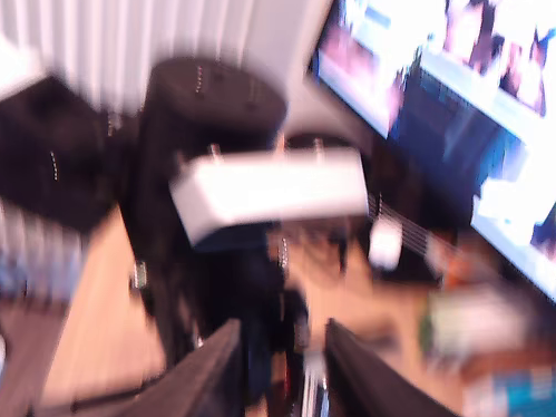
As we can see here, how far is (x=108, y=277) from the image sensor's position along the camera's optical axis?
614 mm

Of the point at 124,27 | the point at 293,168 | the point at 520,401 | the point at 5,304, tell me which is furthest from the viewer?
the point at 5,304

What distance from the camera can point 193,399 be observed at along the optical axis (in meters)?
0.09

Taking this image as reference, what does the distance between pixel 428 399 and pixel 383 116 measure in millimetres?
713

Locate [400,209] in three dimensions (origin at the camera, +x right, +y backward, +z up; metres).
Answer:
(0.199, -0.826, -0.001)

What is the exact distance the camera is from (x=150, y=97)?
212mm

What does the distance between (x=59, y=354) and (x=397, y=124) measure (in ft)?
1.75

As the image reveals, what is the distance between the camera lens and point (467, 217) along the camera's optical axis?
0.66 meters

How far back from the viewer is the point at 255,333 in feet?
0.69

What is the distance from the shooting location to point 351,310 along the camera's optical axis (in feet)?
2.17

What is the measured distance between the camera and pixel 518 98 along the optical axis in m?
0.59

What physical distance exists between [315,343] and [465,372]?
1.568 ft

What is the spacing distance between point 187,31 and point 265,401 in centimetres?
93.4

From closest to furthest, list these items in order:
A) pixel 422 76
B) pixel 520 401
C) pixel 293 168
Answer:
pixel 293 168
pixel 520 401
pixel 422 76

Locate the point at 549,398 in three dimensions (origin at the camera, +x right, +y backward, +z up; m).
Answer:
(0.295, -0.550, -0.207)

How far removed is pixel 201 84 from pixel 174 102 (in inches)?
0.71

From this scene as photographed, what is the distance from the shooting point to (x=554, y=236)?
0.57 meters

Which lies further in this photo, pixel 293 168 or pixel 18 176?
pixel 18 176

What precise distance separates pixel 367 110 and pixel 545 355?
420mm

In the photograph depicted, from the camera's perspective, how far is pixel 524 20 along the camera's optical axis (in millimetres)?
573

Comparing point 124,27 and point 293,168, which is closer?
point 293,168

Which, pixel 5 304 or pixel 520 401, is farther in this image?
pixel 5 304

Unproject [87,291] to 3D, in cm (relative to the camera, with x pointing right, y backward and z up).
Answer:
(-22.3, -59.0, -9.8)
